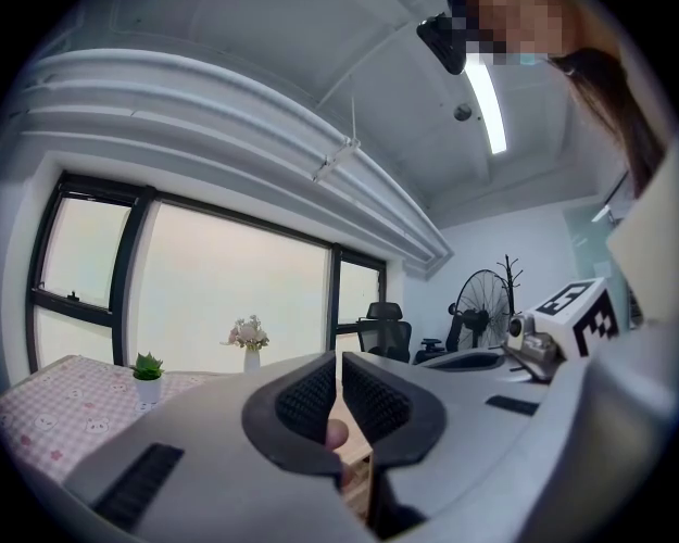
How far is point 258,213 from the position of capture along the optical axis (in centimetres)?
115.3

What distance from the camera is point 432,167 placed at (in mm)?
2220

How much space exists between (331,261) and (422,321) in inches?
74.48

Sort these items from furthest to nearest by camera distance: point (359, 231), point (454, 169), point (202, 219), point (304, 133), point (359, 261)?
point (454, 169), point (359, 261), point (359, 231), point (202, 219), point (304, 133)

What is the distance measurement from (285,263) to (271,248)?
18.2 centimetres

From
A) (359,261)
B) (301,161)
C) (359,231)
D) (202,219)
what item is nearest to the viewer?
(301,161)

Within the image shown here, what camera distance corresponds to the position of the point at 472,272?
7.153 ft

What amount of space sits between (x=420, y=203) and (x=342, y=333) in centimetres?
270.3

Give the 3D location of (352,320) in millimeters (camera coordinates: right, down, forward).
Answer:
(149, 567, 1826)

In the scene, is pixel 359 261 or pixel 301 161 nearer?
pixel 301 161

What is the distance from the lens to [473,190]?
2282 millimetres

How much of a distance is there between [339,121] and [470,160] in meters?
2.108

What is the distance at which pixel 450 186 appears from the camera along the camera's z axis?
2.559 meters

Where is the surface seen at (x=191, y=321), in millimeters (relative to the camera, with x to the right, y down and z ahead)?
(-1024, 353, 883)

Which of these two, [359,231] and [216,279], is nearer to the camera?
[216,279]

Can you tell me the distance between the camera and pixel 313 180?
106.7cm

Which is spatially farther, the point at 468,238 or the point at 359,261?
the point at 468,238

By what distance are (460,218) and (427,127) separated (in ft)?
5.317

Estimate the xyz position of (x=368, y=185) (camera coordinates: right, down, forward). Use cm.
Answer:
(22.2, -65.5, 114.6)

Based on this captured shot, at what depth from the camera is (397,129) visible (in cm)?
168.8

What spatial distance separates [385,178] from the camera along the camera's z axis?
105.6cm

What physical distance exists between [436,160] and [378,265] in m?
1.944

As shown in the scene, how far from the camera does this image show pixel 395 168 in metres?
2.289
